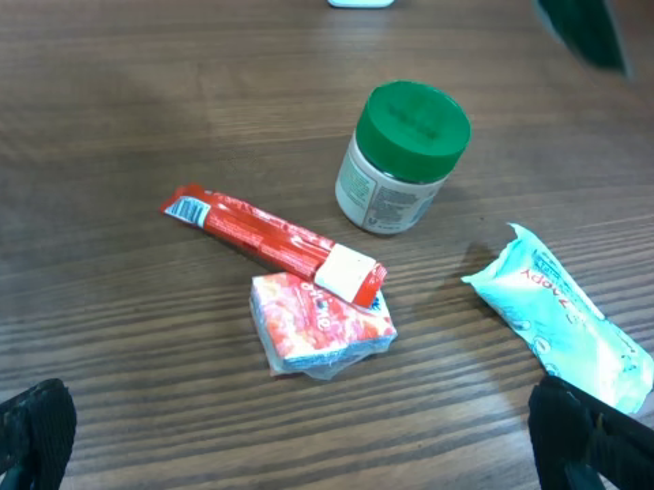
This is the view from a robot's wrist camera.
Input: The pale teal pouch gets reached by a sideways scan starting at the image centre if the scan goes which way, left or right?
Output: Right
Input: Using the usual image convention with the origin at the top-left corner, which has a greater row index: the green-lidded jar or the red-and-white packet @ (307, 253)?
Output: The red-and-white packet
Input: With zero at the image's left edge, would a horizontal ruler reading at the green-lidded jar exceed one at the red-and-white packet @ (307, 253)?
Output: Yes
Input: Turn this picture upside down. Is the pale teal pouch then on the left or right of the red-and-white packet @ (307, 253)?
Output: Left
